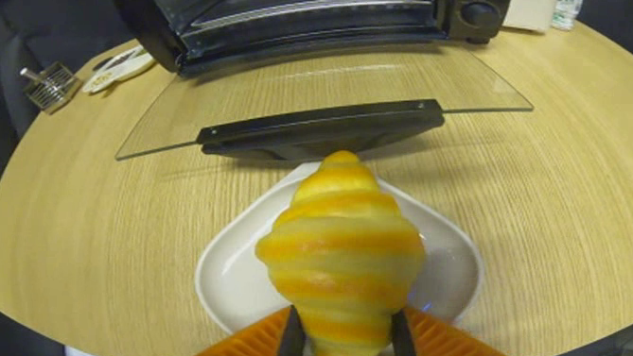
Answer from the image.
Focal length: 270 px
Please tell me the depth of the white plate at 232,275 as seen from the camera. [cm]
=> Roughly 16.4 cm
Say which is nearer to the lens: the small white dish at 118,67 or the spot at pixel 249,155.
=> The spot at pixel 249,155
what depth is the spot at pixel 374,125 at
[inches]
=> Roughly 6.9 in
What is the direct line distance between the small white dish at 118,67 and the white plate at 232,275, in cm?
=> Roughly 52.0 cm
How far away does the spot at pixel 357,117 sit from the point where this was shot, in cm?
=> Roughly 17.3 cm
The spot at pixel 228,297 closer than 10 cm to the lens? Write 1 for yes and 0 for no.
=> 0
